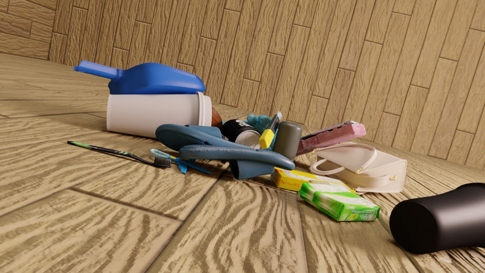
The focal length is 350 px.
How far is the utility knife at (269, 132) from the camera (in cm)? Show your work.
Edge pixels: (280, 111), (261, 148)
Actual size across the line of sight ≈ 10.2 cm
Apparent size = √((280 − 261)² + (148 − 111)²) = 42 px
Depth = focal length × actual size / apparent size = 350 × 10.2 / 42 = 85.0 cm
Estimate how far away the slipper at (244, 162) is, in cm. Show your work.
Edge pixels: (180, 157), (294, 164)
Actual size across the line of sight ≈ 21.1 cm
Apparent size = √((294 − 180)² + (164 − 157)²) = 114 px
Depth = focal length × actual size / apparent size = 350 × 21.1 / 114 = 64.8 cm
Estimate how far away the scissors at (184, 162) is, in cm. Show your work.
Edge pixels: (150, 155), (210, 171)
Actual size across the line of sight ≈ 11.3 cm
Apparent size = √((210 − 150)² + (171 − 155)²) = 62 px
Depth = focal length × actual size / apparent size = 350 × 11.3 / 62 = 63.8 cm
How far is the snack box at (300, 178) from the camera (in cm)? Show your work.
Edge pixels: (271, 174), (355, 191)
Actual size across the line of sight ≈ 17.0 cm
Apparent size = √((355 − 271)² + (191 − 174)²) = 86 px
Depth = focal length × actual size / apparent size = 350 × 17.0 / 86 = 69.2 cm
